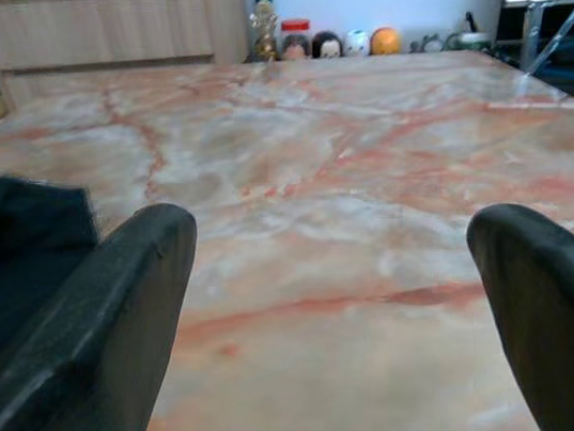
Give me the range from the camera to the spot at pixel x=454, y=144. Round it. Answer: 0.45 m
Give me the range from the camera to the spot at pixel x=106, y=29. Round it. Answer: 0.97 m
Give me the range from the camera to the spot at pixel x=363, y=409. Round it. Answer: 0.20 m
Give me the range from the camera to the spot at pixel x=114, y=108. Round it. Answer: 0.67 m
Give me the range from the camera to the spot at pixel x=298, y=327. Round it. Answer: 0.25 m
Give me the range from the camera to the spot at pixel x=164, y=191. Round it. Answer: 0.41 m
